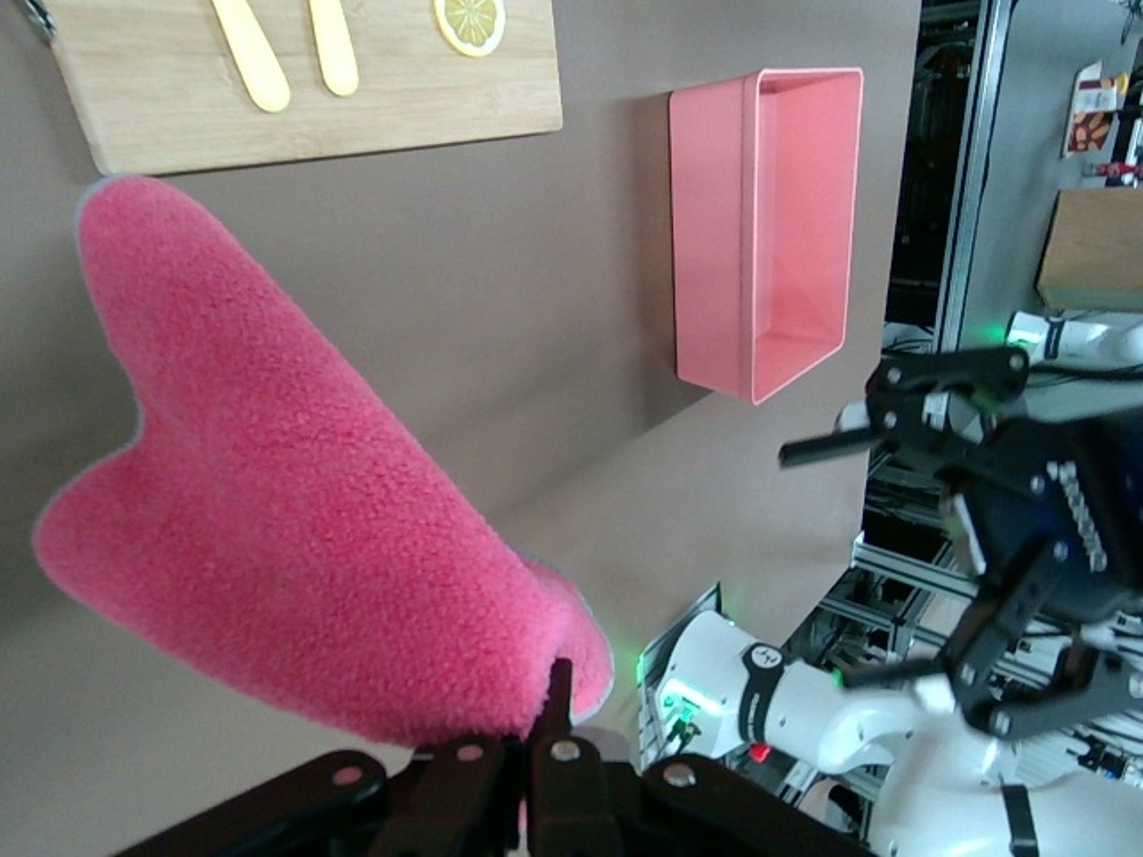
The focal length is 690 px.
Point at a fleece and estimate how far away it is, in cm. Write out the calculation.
Pixel: (272, 534)
Endpoints: (148, 639), (386, 408)
Size in pixels = √((386 - 148)² + (639 - 408)²) = 332 px
True size ≈ 7.0 cm
Distance from the camera = focal length × true size / size in pixels = 690 × 7.0 / 332 = 14.5 cm
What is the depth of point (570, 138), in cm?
60.1
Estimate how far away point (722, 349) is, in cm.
76.1
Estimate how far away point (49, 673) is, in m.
0.384
